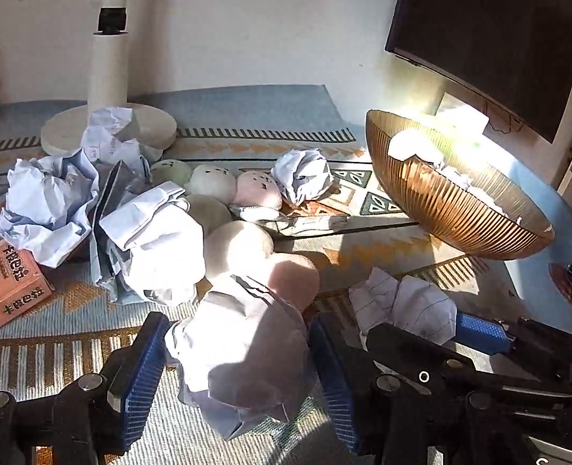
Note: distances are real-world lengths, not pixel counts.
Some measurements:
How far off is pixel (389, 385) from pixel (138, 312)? Taking depth into account, pixel (138, 312) and pixel (389, 385) are 14.3 cm apart.
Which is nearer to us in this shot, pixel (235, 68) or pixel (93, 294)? Between pixel (235, 68) and pixel (93, 294), the lens is nearest to pixel (93, 294).
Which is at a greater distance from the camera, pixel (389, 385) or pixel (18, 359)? Of the pair pixel (389, 385) and pixel (18, 359), the one farther out is pixel (18, 359).
